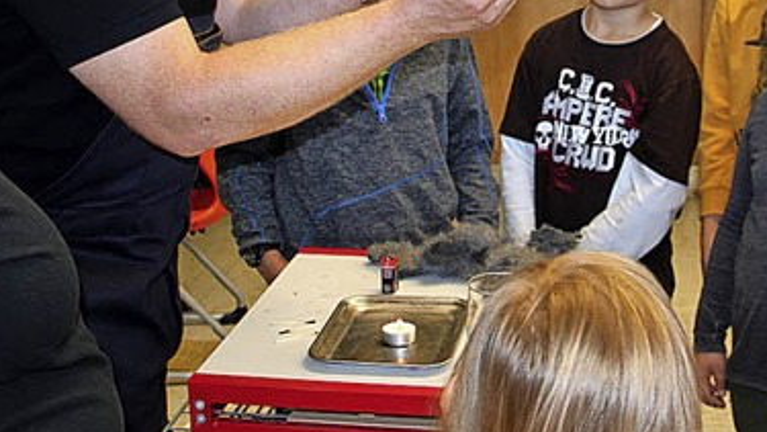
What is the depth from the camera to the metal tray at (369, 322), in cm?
174.5
